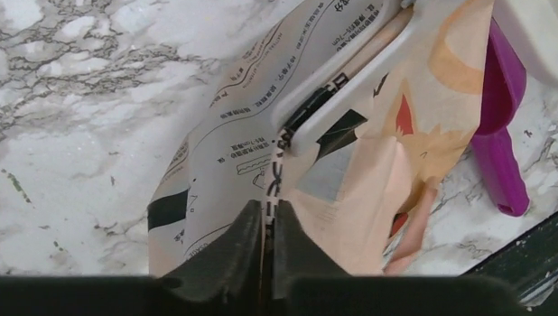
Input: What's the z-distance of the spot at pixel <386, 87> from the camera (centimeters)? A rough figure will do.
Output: ~17cm
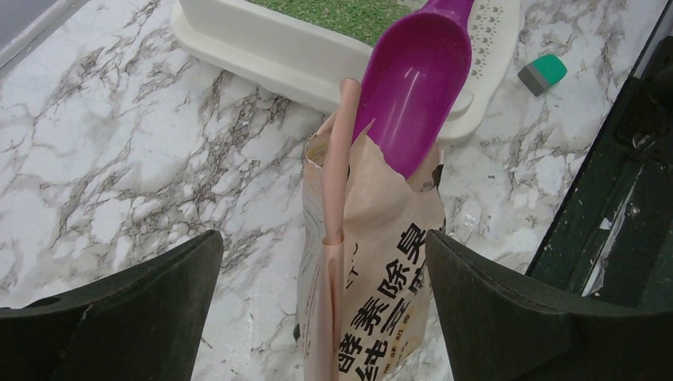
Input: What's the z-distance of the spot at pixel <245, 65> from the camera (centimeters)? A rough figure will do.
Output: ~38cm
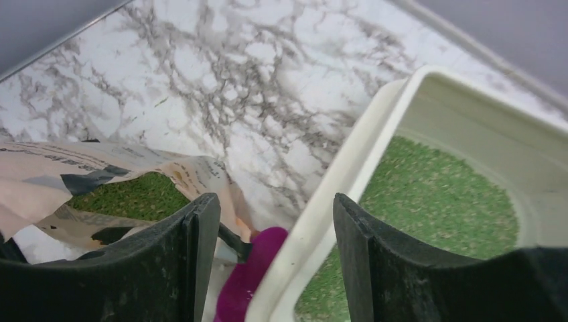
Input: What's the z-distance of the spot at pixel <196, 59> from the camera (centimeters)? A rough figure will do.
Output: ~49cm
